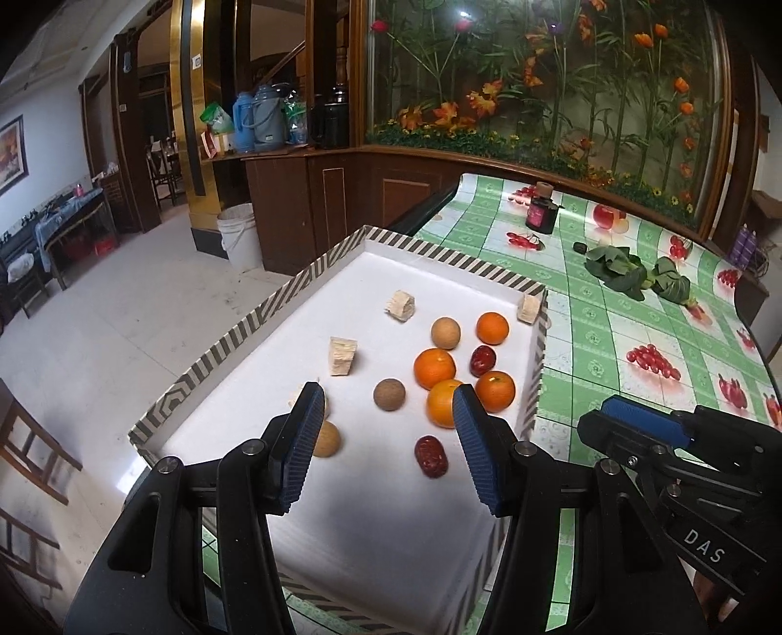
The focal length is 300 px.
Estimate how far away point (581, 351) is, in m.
0.268
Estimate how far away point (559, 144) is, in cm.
100.5
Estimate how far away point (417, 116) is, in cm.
114.0
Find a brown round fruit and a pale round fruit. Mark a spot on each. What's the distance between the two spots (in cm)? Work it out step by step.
Brown round fruit: at (390, 394), depth ~ 20.3 cm
Pale round fruit: at (445, 333), depth ~ 24.9 cm
Offset across the image ~ 6.1 cm
Depth offset = 24.9 - 20.3 = 4.6 cm
Distance = sqrt(offset across the image**2 + depth offset**2) = sqrt(6.1**2 + 4.6**2) = 7.6 cm
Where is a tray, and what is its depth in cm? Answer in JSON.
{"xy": [245, 332], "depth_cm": 22.0}
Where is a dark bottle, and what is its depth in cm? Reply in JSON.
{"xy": [540, 214], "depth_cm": 47.5}
